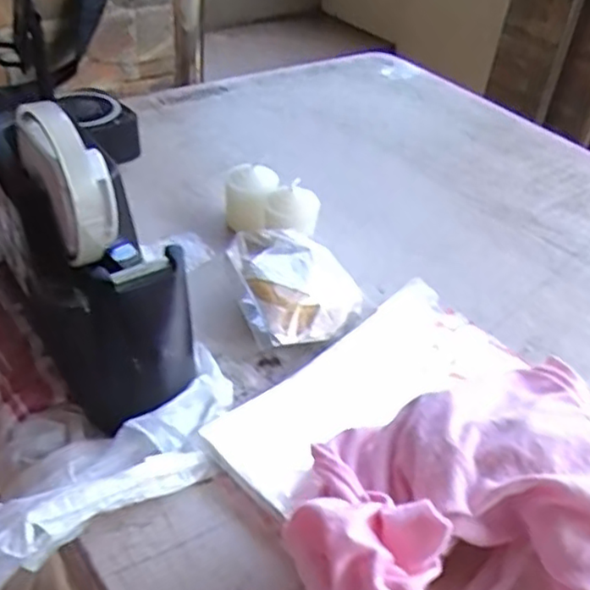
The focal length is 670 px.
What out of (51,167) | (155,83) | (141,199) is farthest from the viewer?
(155,83)

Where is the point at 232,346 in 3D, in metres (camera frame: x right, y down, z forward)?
(-0.038, 0.032, 0.410)

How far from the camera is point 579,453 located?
28.8 cm

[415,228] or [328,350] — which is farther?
[415,228]

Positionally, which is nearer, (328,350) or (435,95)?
(328,350)

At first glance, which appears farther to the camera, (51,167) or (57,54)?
(57,54)

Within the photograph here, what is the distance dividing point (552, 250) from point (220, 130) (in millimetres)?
316

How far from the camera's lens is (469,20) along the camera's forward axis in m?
2.041

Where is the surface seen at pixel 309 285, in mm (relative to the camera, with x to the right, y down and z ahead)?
(9, -6, 409)

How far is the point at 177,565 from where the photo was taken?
302 mm

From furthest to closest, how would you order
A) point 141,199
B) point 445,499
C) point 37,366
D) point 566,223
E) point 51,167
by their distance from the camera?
point 566,223
point 141,199
point 37,366
point 51,167
point 445,499

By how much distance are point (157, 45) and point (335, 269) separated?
38.8 centimetres

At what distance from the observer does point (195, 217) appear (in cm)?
51.3

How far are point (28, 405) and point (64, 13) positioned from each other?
0.396 m

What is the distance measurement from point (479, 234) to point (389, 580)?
1.130 feet

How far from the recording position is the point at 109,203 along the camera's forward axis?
0.335 meters

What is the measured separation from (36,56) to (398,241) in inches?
12.02

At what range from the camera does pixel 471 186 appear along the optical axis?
58.7cm

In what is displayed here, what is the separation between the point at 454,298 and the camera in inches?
18.34

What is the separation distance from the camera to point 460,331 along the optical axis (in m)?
0.413

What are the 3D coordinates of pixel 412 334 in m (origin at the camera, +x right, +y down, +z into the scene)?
(0.071, 0.024, 0.402)

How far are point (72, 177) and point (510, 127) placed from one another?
20.37 inches

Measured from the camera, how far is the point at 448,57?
7.023 feet
